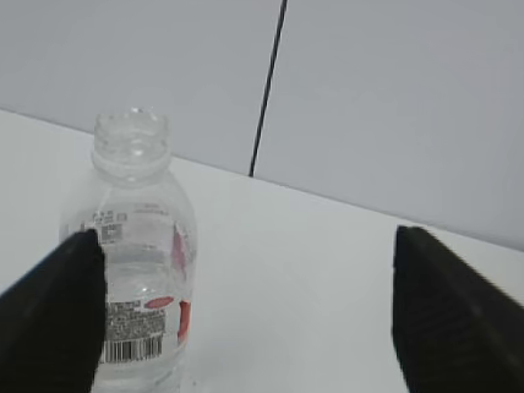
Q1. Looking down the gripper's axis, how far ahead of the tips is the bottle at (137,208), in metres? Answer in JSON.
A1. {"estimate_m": 0.117}

